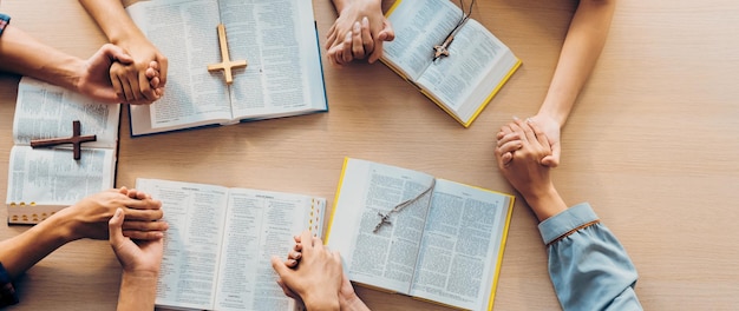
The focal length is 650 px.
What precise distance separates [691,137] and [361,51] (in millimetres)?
725

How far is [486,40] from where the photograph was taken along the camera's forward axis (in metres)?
1.40

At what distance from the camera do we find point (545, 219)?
1.33 metres

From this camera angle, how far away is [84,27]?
1356mm

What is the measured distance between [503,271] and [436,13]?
565 mm

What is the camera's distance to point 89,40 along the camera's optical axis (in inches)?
53.3

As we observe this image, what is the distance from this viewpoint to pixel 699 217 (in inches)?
54.1

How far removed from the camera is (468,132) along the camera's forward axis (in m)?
1.38

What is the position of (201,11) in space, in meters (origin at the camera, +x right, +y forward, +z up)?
(-0.35, 1.37, 0.30)

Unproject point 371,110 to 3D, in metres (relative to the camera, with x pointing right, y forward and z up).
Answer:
(0.00, 1.38, 0.10)

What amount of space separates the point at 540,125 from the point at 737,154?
1.43 ft

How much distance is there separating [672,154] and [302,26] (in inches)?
32.6

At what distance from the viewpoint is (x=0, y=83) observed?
133cm

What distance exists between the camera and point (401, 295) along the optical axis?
1326 mm

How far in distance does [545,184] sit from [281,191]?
0.54 m

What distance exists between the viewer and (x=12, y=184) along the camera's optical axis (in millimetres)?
1292

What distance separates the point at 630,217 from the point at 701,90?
0.32 metres

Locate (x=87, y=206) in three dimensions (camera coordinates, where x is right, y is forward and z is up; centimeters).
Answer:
(-54, 125, -10)
